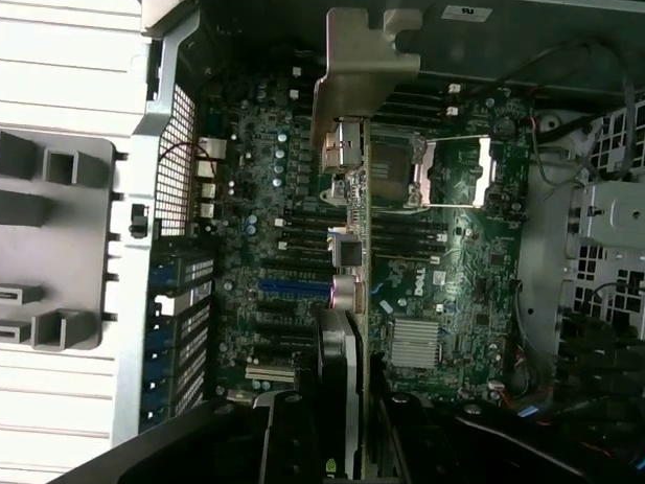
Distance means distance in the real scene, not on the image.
1. How long would a straight line from the point at (25,51) to the point at (311,62) be?
0.280 m
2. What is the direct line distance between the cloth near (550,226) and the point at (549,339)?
I can't find the cloth in this picture.
3. Find a Dell-marked motherboard. Give the pixel, then the depth in m.
(455,305), 0.386 m
